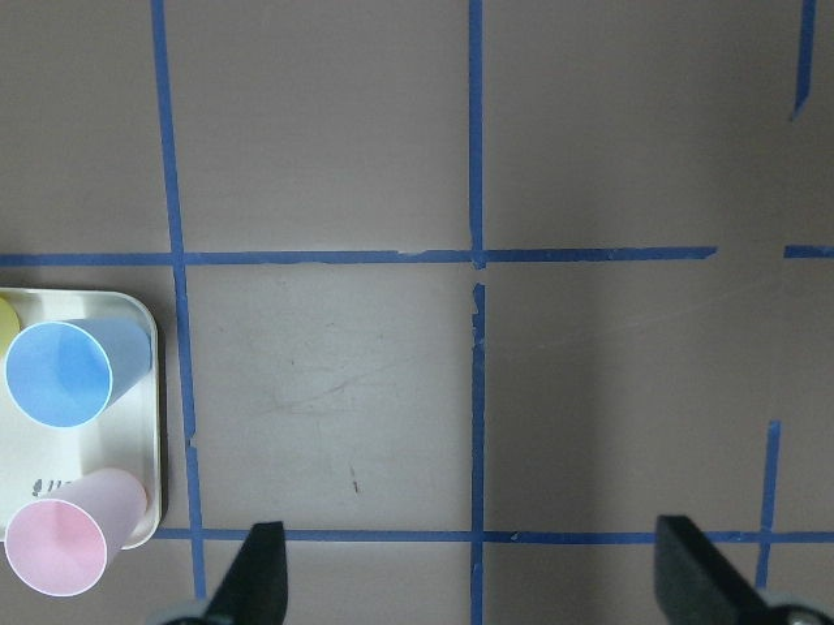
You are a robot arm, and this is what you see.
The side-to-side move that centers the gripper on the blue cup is 29.0 cm left.
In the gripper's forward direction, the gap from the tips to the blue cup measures 30.9 cm.
